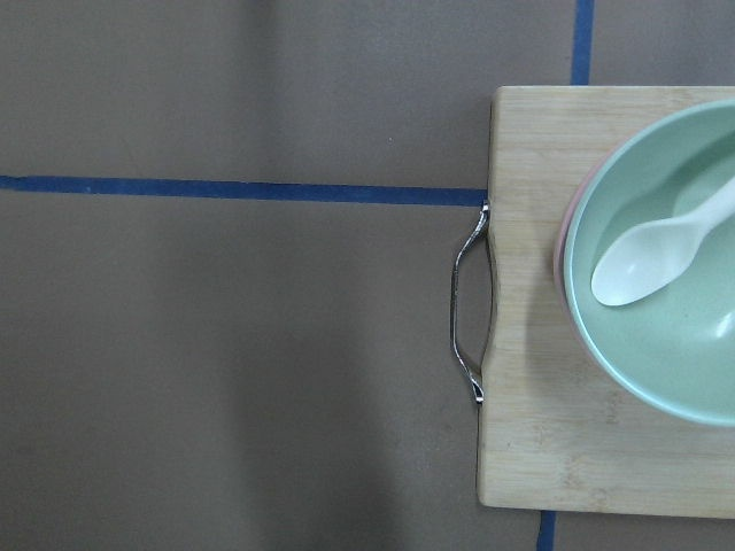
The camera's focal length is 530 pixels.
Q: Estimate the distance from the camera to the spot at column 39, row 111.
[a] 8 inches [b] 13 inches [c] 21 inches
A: b
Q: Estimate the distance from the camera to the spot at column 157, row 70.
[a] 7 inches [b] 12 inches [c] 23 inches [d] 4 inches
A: b
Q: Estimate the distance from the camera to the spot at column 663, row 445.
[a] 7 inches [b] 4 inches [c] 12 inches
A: c
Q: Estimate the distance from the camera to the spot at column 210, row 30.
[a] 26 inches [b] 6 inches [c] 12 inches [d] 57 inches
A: c
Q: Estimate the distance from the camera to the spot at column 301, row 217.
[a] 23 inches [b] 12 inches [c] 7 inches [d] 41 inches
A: b
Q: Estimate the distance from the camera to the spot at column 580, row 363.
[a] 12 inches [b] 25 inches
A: a
